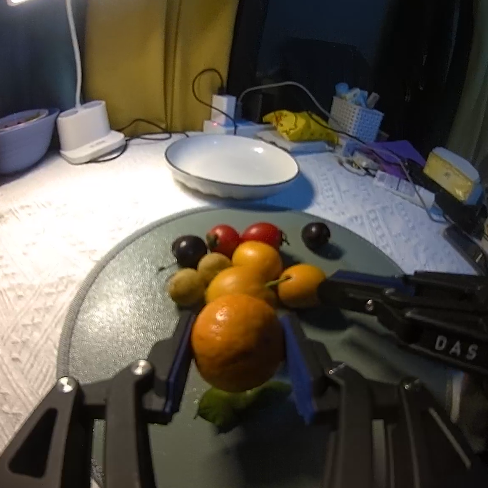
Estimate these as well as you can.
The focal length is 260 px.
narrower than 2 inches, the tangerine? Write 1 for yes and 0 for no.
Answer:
1
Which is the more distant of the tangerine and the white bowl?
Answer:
The white bowl
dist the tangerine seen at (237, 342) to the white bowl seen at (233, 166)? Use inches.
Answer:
12.0 inches
